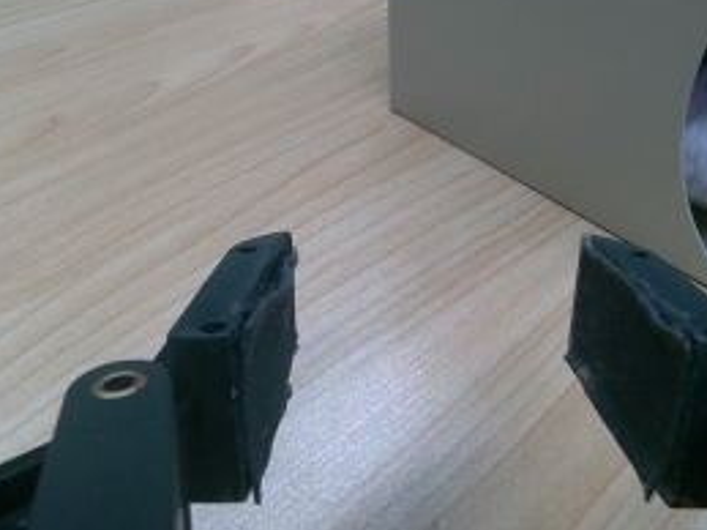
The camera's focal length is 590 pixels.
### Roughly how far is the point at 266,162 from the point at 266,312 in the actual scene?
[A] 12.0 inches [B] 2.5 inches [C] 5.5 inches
[C] 5.5 inches

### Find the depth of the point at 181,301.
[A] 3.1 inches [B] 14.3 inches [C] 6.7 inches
[C] 6.7 inches

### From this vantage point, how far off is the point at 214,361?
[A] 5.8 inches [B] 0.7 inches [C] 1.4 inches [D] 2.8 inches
[D] 2.8 inches

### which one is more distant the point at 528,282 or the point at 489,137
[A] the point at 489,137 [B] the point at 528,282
[A] the point at 489,137

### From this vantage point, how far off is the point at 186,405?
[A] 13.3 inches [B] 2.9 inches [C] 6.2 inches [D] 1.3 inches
[B] 2.9 inches

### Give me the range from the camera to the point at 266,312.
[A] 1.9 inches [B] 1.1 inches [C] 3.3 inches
[C] 3.3 inches

